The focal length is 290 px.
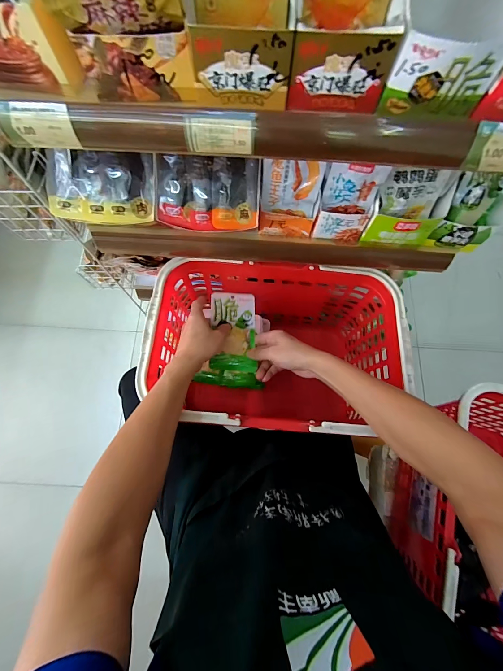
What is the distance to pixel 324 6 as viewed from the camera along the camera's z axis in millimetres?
250

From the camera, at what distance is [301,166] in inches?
14.81

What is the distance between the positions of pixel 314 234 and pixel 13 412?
1.441 meters

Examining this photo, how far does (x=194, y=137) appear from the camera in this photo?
29.0 cm

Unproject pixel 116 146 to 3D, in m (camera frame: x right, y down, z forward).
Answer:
(-0.143, -0.200, 0.310)

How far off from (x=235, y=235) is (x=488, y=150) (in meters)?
0.328

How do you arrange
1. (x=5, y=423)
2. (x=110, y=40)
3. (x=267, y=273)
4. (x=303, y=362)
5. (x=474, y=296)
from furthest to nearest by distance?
(x=474, y=296) → (x=5, y=423) → (x=267, y=273) → (x=303, y=362) → (x=110, y=40)

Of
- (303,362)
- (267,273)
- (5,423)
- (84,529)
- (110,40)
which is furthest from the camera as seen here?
(5,423)

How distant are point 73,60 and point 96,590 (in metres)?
0.450

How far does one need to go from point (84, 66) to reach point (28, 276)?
135.2 centimetres

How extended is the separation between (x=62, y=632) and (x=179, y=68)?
45.5cm

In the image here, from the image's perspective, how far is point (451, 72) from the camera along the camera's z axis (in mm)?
241

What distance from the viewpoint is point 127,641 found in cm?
23.9

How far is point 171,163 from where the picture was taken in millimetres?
394

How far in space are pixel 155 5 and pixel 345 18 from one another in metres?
0.165

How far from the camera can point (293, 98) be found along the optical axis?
0.269 metres

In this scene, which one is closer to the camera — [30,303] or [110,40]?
[110,40]

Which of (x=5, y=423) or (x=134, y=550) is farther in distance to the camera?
(x=5, y=423)

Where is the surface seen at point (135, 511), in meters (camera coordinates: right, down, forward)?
(-0.124, 0.189, 0.314)

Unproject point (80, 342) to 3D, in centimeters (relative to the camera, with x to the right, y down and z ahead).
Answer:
(-80.0, 3.0, 137.1)

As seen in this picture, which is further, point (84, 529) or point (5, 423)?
point (5, 423)

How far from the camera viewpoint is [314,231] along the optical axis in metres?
0.450

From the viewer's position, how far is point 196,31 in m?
0.227
